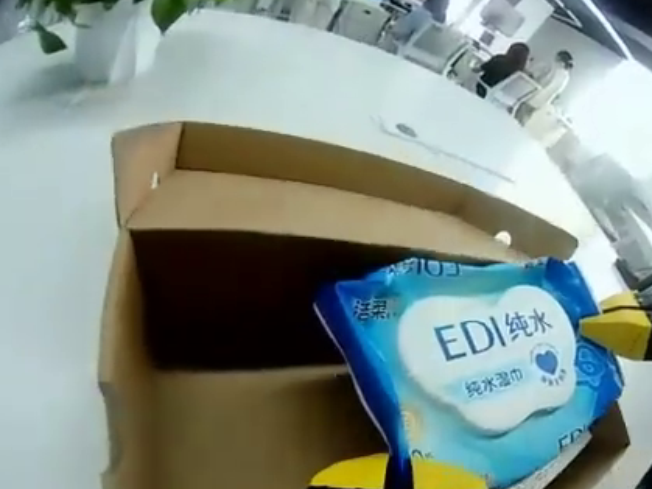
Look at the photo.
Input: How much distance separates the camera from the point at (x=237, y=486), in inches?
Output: 5.3 in.
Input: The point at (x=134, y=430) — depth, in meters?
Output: About 0.097 m.
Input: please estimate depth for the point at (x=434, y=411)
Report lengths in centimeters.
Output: The point at (x=434, y=411) sits about 11.2 cm away.
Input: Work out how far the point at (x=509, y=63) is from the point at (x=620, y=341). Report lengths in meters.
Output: Roughly 3.072 m.
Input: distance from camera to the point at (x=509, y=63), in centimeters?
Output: It's roughly 227.4 cm from the lens.
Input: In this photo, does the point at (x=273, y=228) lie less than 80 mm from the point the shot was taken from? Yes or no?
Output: no
